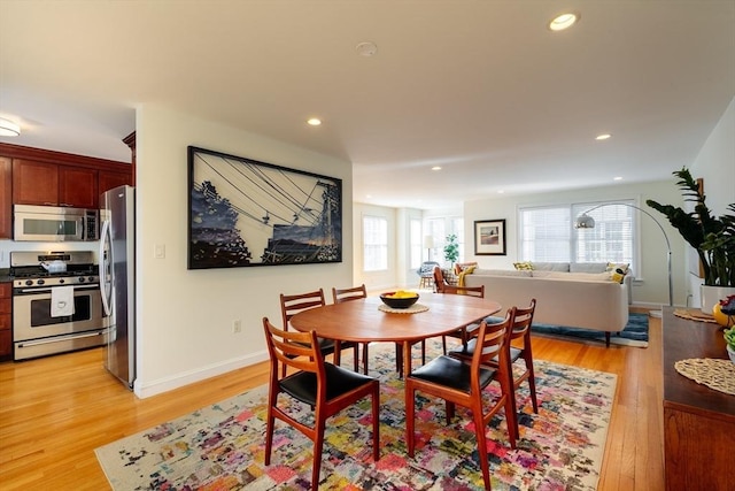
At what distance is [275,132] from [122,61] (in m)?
1.47

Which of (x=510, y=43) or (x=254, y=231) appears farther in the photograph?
(x=254, y=231)

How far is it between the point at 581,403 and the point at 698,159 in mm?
3928

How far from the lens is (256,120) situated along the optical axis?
3.10 metres

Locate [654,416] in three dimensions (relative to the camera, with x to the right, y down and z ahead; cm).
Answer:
(199, 119, 236)

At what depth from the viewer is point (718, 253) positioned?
2.25 m

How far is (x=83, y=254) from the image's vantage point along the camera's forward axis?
450 centimetres

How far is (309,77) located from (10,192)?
3.91 meters

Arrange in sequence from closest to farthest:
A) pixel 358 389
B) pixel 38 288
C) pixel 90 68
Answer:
pixel 358 389, pixel 90 68, pixel 38 288

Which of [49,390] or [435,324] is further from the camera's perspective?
[49,390]

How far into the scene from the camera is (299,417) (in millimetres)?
2443

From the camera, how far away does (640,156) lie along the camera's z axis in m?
4.52

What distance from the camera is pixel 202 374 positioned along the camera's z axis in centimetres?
311

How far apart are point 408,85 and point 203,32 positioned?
132 centimetres

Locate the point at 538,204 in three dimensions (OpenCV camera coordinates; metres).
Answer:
(3.83, -0.93, 7.64)

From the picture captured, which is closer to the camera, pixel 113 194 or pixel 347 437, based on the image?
pixel 347 437

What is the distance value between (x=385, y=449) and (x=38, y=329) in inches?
163

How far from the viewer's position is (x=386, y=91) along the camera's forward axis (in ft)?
8.29

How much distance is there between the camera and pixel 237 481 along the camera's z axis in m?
1.76

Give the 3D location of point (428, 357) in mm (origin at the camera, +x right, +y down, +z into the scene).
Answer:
(668, 1211, 3705)

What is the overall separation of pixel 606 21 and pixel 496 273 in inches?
139

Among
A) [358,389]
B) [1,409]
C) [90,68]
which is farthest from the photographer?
[1,409]

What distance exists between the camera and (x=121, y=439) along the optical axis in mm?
2164
